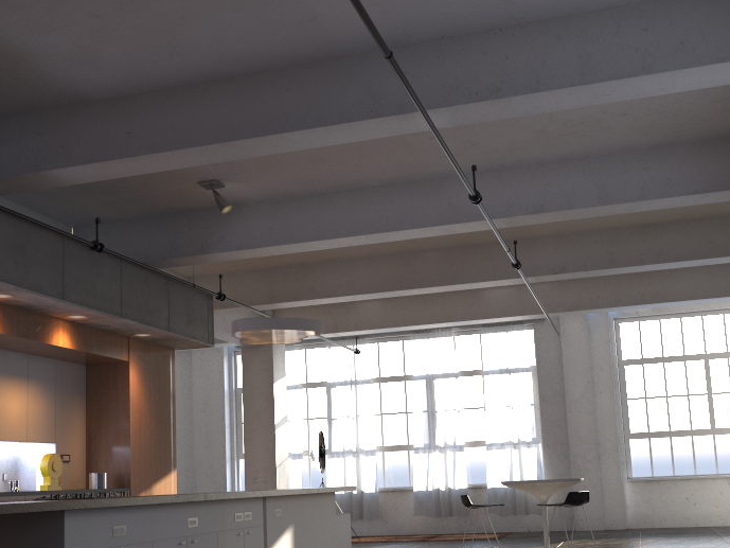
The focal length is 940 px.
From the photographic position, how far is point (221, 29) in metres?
6.27

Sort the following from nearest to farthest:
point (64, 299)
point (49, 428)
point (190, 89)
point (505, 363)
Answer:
point (190, 89)
point (64, 299)
point (49, 428)
point (505, 363)

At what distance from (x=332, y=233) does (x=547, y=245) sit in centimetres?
348

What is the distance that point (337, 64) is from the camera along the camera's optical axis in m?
6.73

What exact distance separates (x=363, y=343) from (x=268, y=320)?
831cm

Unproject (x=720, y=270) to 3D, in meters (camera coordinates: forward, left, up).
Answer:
(14.03, -5.25, 0.04)

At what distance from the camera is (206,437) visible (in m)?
18.5

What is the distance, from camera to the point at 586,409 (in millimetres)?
16682

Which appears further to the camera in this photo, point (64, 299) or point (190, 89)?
point (64, 299)

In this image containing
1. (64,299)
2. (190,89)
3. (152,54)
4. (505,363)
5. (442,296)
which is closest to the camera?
(152,54)

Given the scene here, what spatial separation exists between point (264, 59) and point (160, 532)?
11.1 ft

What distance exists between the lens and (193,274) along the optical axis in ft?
42.8

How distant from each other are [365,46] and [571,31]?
4.54 ft

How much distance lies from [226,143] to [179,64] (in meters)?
0.63

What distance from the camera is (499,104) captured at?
6.44 metres

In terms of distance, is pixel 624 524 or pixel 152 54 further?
pixel 624 524

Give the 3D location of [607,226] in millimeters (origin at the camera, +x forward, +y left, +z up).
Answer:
(11623, -2962, 573)

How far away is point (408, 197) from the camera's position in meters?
9.50

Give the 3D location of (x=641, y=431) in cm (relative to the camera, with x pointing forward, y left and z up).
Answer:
(1674, -495, -283)

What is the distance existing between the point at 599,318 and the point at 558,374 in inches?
49.0

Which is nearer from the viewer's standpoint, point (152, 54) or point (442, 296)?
point (152, 54)

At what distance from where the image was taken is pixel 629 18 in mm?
6210

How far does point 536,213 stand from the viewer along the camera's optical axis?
9.10m
